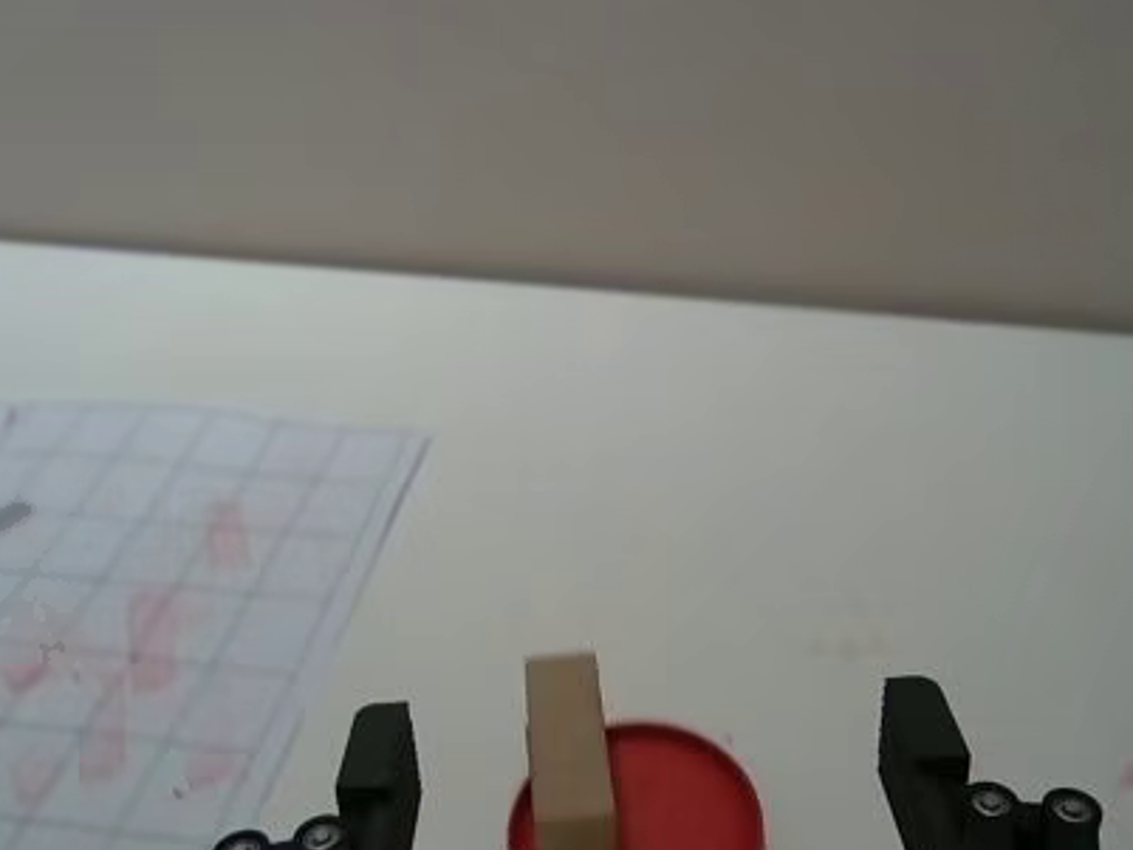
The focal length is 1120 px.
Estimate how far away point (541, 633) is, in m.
0.339
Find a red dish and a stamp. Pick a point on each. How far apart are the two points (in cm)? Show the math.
Red dish: pixel (693, 845), depth ≈ 27.6 cm
Stamp: pixel (569, 766), depth ≈ 26.0 cm
Gap across the image ≈ 3.9 cm
Depth gap = 27.6 - 26.0 = 1.6 cm
Total distance = √(gap across the image² + depth gap²) = √(3.9² + 1.6²) = 4.2 cm
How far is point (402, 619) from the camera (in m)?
0.343
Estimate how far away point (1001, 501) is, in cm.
38.0
